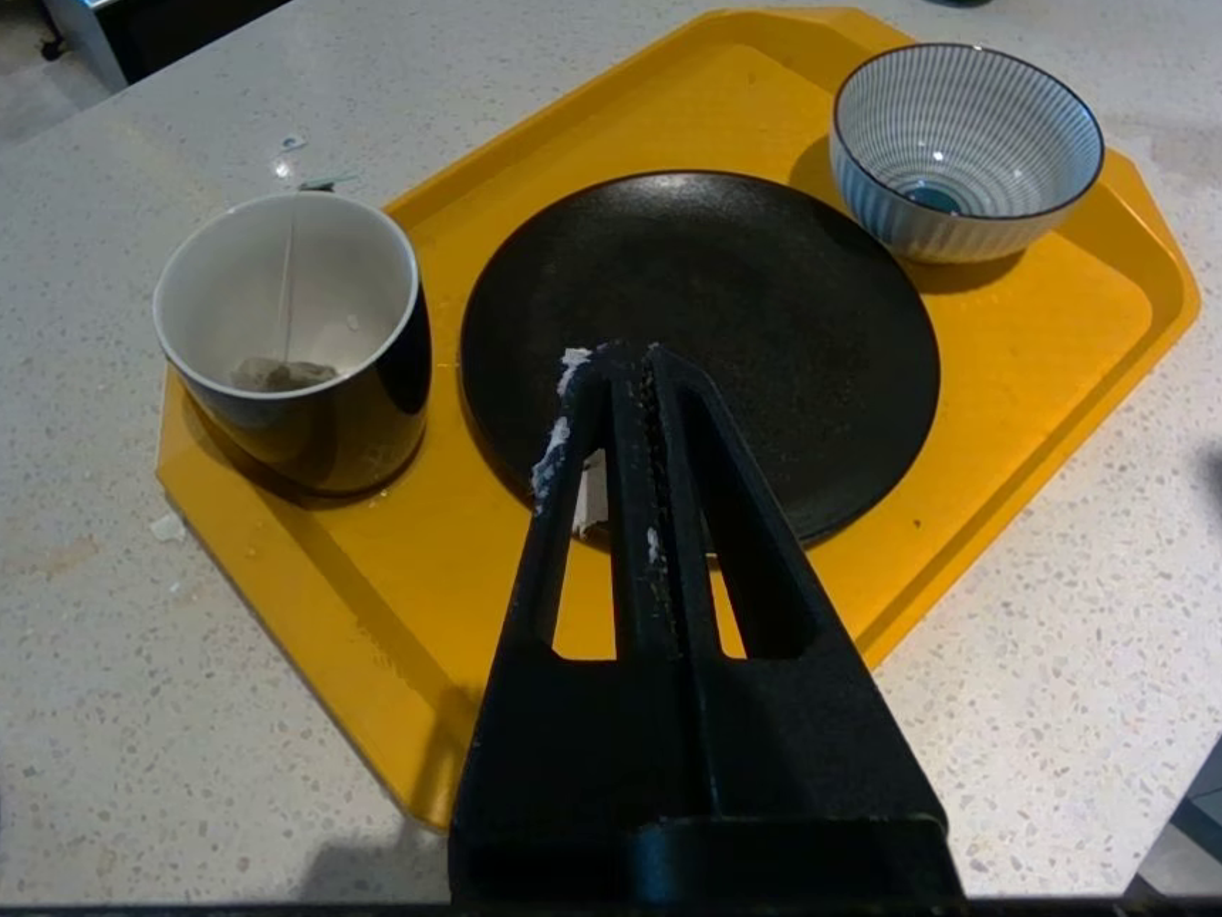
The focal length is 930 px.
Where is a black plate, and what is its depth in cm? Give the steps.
Position in the image: (699, 260)
Edges: (467, 304), (938, 386)
Apparent span = √((938 − 467)² + (386 − 304)²) = 478 px
Real span ≈ 20.5 cm
Depth = focal length × real span / apparent span = 930 × 20.5 / 478 = 39.9 cm
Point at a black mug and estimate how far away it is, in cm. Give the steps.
Position in the image: (289, 293)
Edges: (267, 196), (325, 493)
Apparent span = √((325 − 267)² + (493 − 196)²) = 303 px
Real span ≈ 11.1 cm
Depth = focal length × real span / apparent span = 930 × 11.1 / 303 = 34.1 cm
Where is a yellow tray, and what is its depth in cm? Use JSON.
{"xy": [371, 577], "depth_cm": 36.2}
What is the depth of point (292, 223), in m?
0.342
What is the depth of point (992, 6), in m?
0.564
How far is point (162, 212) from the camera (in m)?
0.474
